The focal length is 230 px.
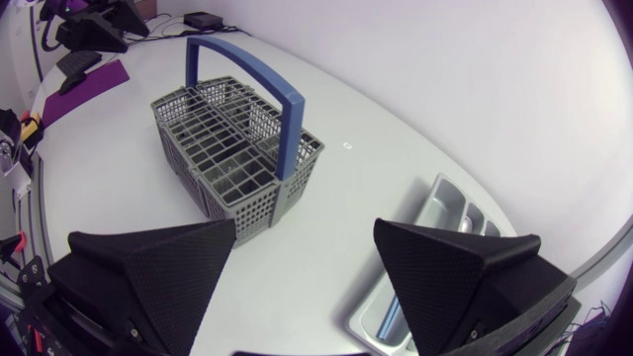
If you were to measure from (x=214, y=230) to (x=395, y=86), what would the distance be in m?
0.669

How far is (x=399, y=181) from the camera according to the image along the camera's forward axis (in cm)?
45.0

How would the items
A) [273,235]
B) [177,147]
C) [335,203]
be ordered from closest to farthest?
1. [177,147]
2. [273,235]
3. [335,203]

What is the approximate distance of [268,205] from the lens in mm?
250

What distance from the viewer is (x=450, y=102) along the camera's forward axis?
20.48 inches

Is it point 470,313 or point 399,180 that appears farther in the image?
point 399,180

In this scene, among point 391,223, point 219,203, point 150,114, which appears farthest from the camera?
point 150,114

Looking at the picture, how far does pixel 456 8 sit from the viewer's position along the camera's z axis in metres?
0.371

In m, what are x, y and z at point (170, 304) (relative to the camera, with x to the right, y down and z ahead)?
(-0.038, 0.038, 0.045)

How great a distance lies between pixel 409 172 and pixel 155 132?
0.559 metres

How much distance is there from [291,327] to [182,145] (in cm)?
25.6

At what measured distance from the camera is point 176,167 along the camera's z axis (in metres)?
0.302

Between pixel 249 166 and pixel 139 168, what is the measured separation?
24.8 cm

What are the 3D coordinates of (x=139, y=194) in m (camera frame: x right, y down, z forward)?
(-0.270, 0.045, 0.288)

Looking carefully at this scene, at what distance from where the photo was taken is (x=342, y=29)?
618 mm

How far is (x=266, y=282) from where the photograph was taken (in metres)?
0.262

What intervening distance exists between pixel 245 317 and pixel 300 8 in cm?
87.3

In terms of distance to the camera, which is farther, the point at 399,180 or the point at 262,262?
the point at 399,180

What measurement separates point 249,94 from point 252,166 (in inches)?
5.59

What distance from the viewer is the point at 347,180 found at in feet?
1.367

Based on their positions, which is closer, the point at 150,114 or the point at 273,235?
the point at 273,235

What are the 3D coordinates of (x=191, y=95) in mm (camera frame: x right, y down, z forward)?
(-171, -105, 288)

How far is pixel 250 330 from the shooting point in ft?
0.700
